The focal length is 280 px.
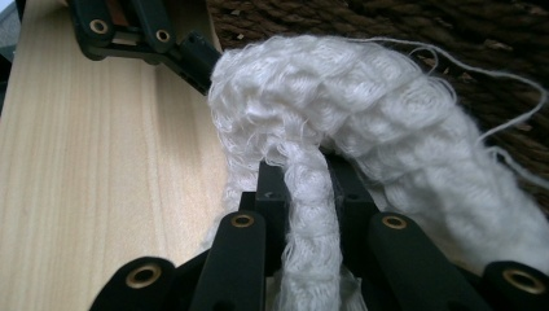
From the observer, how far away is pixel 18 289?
0.117 metres

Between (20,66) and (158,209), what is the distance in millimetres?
138

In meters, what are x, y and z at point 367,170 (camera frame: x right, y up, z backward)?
(0.031, -0.005, -0.094)

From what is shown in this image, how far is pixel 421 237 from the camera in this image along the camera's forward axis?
2.48 inches

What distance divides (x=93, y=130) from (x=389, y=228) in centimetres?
15.4

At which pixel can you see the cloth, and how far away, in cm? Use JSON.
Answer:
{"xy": [337, 110], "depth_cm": 8.4}

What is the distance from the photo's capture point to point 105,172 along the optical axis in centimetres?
14.0

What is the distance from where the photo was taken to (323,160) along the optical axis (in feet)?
0.288

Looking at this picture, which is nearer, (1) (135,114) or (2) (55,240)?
(2) (55,240)

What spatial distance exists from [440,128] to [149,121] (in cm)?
13.7

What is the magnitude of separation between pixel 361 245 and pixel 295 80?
0.050 m

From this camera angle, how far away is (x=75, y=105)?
15.9 cm

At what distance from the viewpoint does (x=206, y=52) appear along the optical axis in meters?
0.125

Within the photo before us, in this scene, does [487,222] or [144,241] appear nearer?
[487,222]

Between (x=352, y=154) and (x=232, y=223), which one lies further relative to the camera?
(x=352, y=154)

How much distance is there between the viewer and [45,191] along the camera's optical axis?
0.448ft

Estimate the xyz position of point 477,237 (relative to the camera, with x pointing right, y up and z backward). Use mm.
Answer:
(58, -23, -79)

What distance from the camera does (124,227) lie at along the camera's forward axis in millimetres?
128
